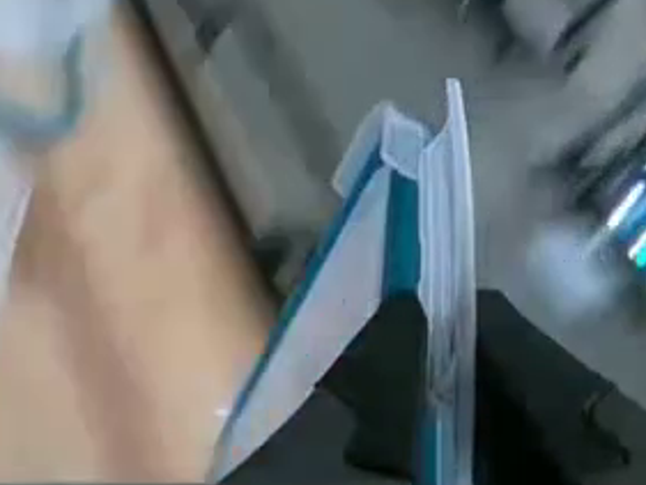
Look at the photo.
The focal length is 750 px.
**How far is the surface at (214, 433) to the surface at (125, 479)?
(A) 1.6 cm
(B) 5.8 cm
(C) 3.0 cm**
B

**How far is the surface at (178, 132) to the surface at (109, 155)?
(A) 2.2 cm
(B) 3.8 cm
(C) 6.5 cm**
C

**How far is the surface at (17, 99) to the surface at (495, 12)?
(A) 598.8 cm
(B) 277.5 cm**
B

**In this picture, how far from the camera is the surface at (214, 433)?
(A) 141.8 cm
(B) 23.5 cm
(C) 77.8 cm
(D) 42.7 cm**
D

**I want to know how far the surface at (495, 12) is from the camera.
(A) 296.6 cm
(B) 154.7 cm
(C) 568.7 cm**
A

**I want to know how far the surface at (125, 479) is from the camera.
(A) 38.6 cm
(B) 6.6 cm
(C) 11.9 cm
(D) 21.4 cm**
A

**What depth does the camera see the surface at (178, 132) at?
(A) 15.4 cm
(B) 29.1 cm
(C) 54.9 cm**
C

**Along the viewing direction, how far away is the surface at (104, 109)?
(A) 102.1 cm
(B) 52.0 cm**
B

